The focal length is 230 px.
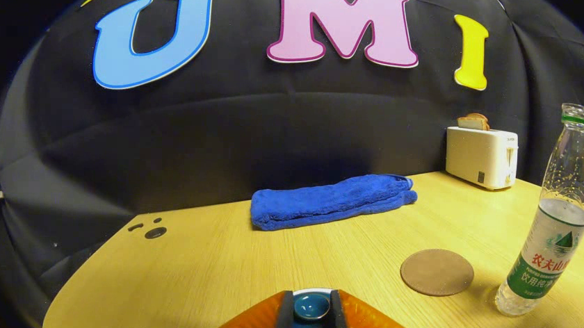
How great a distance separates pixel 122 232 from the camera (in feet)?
1.317

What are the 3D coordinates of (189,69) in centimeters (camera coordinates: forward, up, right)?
(36.8, 21.5, -20.0)

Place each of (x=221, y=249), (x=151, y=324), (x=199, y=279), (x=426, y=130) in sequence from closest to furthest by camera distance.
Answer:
(x=151, y=324) < (x=199, y=279) < (x=221, y=249) < (x=426, y=130)

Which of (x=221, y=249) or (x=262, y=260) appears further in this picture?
(x=221, y=249)

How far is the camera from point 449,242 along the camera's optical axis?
0.243m

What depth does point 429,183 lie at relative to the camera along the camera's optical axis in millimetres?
491

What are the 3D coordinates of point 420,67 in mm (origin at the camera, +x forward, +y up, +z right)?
(424, 279, 299)

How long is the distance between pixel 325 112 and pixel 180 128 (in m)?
0.298

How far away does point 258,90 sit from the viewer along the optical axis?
1.347ft

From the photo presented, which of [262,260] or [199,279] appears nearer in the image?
[199,279]

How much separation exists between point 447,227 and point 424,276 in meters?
0.143

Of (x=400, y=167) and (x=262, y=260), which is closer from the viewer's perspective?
(x=262, y=260)

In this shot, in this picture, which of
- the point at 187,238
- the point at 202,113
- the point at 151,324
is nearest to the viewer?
the point at 151,324

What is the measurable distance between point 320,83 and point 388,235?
1.133 feet

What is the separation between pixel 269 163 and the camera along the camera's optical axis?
0.479 meters

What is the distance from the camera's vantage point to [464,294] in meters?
0.142

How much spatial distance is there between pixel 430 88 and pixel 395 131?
0.165m

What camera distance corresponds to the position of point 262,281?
0.778 feet

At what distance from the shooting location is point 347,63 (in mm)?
410

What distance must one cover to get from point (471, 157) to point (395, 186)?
25.3 cm

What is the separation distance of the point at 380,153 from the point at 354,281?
373mm

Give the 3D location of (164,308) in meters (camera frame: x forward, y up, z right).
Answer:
(0.178, -0.185, -0.159)

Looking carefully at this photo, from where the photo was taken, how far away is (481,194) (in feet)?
1.238
